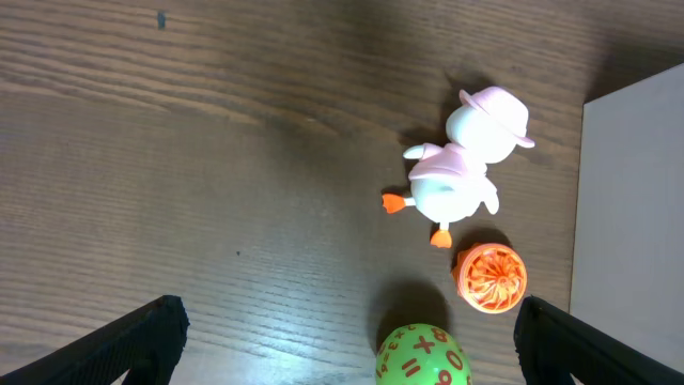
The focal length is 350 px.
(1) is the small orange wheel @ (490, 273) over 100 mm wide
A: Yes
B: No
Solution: B
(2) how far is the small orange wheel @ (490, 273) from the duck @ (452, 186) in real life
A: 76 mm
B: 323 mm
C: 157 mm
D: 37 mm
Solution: A
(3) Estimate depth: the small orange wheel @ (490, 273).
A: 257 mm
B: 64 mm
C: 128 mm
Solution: A
